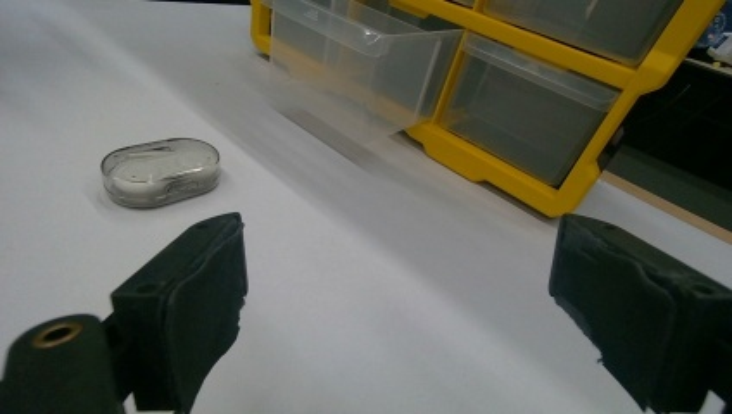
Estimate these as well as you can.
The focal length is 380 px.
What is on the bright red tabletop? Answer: The tabletop is white, not red.
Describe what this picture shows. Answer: Between two dark gripper fingers, a white tabletop holds a small see-through case and a yellow-framed storage unit with clear drawers, one of them pulled open.
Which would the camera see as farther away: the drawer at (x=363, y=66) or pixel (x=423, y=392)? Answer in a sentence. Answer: The more distant is the drawer at (x=363, y=66).
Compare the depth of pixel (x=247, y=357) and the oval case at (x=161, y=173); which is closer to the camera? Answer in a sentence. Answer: The nearer one is pixel (x=247, y=357).
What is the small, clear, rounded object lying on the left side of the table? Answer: An oval plastic case
